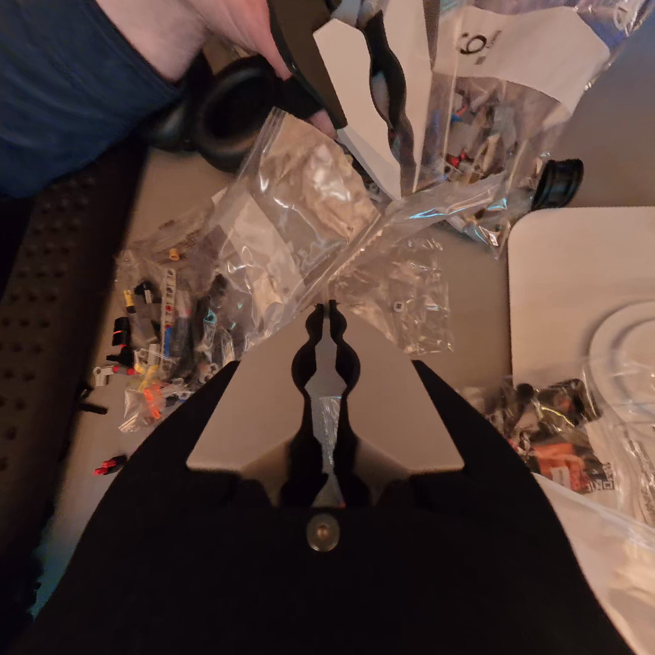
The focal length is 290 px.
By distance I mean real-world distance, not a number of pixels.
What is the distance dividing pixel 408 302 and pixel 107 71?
0.874 feet

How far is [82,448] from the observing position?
0.23m

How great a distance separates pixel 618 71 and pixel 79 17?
390 mm

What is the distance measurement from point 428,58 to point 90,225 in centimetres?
28.9

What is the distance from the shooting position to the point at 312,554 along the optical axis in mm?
46

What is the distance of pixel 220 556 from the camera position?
0.149ft

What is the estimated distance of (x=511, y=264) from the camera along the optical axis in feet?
0.68

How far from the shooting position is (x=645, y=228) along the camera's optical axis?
198 millimetres

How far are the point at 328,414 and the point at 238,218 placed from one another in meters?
0.14

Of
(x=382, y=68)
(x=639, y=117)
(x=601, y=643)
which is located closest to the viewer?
(x=601, y=643)

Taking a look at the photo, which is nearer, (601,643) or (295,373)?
(601,643)

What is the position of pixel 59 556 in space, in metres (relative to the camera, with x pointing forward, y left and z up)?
(0.209, 0.199, -0.170)

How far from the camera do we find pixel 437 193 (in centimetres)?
20.9

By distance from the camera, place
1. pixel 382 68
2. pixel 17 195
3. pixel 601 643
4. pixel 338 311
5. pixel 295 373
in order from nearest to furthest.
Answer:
1. pixel 601 643
2. pixel 295 373
3. pixel 338 311
4. pixel 382 68
5. pixel 17 195

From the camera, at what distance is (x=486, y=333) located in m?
0.20

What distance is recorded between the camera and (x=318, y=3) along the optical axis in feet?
0.45

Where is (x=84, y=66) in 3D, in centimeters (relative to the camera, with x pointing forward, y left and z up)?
(20.0, 16.5, 17.8)

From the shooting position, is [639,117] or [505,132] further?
[639,117]

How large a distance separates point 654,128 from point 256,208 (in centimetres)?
30.3

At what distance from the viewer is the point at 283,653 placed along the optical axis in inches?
1.44

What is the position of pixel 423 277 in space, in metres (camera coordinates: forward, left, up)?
(0.217, -0.072, 0.037)

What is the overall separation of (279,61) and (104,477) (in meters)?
0.31

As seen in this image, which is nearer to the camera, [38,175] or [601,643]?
[601,643]
